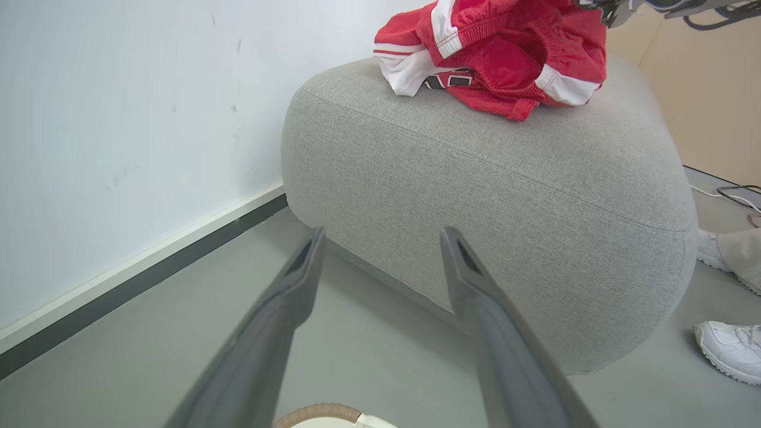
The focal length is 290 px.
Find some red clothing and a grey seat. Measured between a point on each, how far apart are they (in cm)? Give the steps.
Red clothing: pixel (493, 54), depth ≈ 32.0 cm
Grey seat: pixel (505, 195), depth ≈ 30.0 cm
Offset in the image plane ≈ 16.3 cm
Depth offset = 32.0 − 30.0 = 2.0 cm
Distance = √(offset in the image plane² + depth offset²) = √(16.3² + 2.0²) = 16.4 cm
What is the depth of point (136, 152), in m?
0.390
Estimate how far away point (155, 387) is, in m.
0.375
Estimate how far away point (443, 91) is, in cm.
37.0
